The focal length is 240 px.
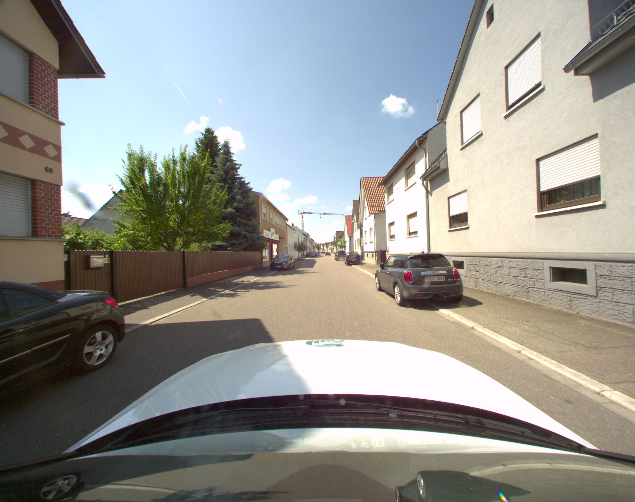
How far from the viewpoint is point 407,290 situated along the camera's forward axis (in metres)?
6.20

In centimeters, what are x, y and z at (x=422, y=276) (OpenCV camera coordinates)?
(260, 67, 612)

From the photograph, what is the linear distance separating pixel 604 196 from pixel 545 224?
124 centimetres

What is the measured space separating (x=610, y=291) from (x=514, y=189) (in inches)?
124

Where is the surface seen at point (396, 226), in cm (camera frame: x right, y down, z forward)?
(528, -159, 1684)

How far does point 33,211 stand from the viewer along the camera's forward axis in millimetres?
5290

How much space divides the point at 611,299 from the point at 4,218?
11738 mm

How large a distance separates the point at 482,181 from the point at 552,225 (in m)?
2.83

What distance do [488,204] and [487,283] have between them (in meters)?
2.46

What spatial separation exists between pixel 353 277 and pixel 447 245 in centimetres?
527

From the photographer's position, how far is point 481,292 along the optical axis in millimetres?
7397

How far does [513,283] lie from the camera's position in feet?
21.5

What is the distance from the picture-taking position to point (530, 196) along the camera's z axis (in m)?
5.96

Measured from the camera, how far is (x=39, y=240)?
5.23 meters

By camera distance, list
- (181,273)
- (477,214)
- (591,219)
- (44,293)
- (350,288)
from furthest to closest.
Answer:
(181,273)
(350,288)
(477,214)
(591,219)
(44,293)

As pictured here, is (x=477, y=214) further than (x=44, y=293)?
Yes

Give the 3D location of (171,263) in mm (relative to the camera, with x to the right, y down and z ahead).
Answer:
(-6316, 556, 9988)

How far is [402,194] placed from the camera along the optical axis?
50.4 ft

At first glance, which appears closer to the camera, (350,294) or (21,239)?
(21,239)

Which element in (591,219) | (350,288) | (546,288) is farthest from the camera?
(350,288)

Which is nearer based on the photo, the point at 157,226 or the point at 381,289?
the point at 381,289

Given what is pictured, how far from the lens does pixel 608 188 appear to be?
435 centimetres

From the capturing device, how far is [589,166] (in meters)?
4.71
